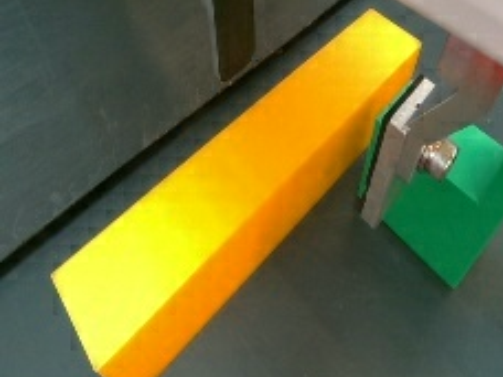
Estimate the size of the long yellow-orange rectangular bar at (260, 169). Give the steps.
Actual span ≈ 19.4 cm
Edge pixels: (85, 345), (400, 31)
Span in the image = √((400 - 85)² + (345 - 31)²) = 445 px
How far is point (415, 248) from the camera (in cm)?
17.4
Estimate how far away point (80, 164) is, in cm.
17.8
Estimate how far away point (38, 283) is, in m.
0.17
